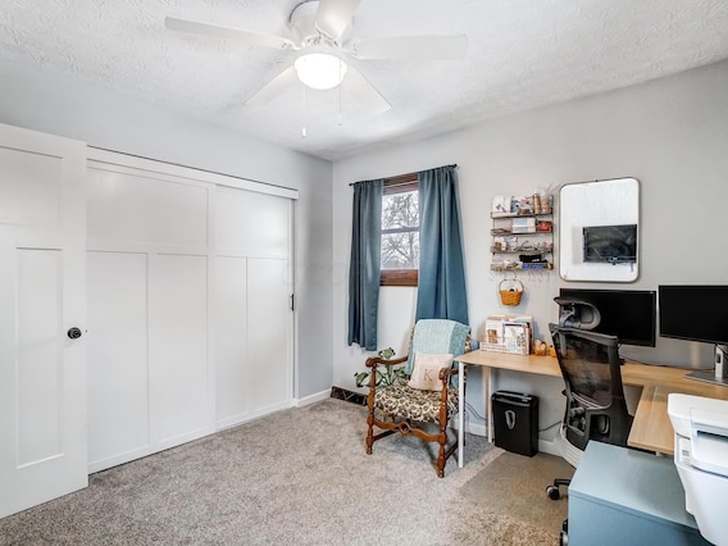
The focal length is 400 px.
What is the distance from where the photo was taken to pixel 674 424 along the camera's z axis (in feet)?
3.75

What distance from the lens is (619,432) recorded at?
6.54ft

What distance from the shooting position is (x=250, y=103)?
2538 mm

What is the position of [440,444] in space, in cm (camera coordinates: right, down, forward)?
(49, 109, 259)

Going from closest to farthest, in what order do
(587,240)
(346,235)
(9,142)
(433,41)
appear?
(433,41)
(9,142)
(587,240)
(346,235)

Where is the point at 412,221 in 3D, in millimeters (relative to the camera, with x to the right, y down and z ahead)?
(447, -484, 3769)

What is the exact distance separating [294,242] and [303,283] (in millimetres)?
414

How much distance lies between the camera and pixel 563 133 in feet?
9.55

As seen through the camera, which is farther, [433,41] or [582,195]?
[582,195]

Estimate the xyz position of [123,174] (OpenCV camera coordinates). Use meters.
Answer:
(-1.67, -0.68, 2.79)

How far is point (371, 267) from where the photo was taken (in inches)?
153

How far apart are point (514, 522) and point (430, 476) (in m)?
0.61

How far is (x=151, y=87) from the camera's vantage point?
2.64 meters

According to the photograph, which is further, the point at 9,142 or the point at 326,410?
the point at 326,410

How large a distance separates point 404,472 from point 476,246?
1790 mm

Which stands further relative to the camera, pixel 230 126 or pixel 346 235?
pixel 346 235

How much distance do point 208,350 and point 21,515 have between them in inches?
55.9

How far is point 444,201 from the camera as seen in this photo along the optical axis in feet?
11.1

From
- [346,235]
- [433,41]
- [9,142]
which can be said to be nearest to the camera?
[433,41]

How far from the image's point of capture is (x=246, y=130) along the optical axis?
11.2 ft

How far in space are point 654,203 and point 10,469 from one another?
159 inches

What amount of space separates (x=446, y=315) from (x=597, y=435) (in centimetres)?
146

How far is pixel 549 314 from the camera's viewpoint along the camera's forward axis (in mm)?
2970
